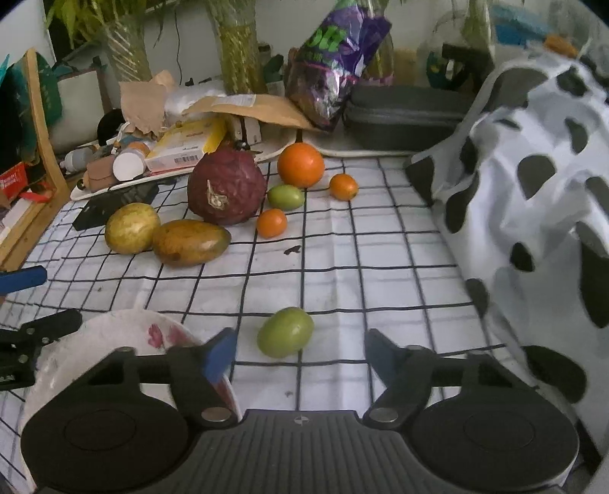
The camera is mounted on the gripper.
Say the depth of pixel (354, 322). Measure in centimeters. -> 19.6 cm
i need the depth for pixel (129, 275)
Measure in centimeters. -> 25.5 cm
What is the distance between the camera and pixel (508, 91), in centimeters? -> 19.6 cm
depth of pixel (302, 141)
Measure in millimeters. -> 385 mm
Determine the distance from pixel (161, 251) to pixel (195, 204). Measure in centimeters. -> 5.5 cm
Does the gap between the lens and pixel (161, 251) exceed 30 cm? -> no
